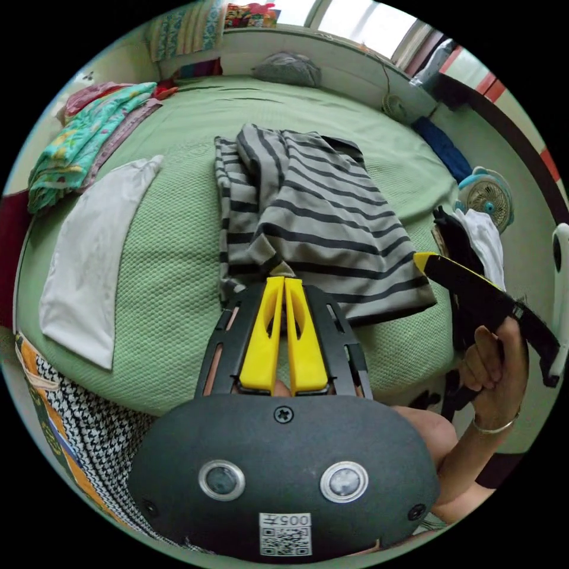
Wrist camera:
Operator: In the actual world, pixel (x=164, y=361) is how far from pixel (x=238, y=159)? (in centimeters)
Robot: It comes to 31.1 cm.
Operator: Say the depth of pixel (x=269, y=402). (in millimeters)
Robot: I'd say 51 mm.
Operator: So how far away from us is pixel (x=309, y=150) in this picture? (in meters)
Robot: Around 0.244 m.
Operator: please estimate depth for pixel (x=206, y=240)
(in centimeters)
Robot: 20.6 cm from the camera.
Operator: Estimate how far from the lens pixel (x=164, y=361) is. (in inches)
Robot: Estimated at 6.9 in.
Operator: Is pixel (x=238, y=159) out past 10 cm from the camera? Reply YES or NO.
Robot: YES.
